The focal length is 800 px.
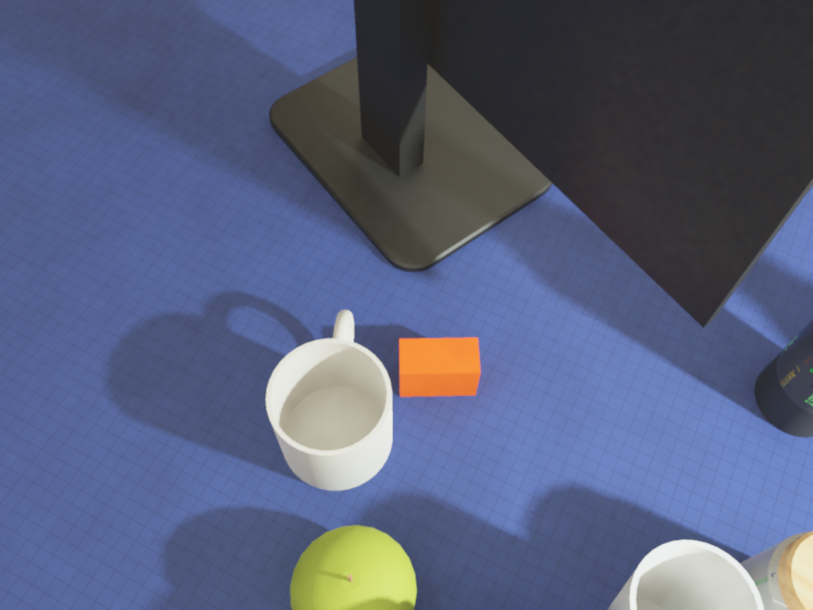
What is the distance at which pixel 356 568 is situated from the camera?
0.462m

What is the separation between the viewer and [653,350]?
60.9cm

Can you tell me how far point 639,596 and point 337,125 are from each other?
444 millimetres

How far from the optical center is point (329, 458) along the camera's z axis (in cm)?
49.3

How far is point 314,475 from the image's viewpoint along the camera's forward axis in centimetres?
53.0

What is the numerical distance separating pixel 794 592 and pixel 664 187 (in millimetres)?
227

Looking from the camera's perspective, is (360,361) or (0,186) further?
(0,186)

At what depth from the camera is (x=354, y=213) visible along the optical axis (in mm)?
656

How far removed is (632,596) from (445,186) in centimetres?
36.7

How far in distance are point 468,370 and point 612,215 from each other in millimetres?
144

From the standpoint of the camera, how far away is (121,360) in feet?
1.971

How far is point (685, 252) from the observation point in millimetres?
457

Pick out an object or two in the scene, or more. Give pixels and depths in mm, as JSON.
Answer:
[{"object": "monitor", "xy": [587, 110], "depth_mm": 460}, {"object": "mug", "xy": [332, 410], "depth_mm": 579}]

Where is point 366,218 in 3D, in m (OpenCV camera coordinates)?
(-0.033, -0.071, 0.653)

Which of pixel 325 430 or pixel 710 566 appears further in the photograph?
pixel 325 430

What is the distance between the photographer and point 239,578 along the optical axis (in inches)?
20.71

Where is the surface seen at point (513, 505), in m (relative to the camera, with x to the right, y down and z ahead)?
(0.074, 0.138, 0.551)
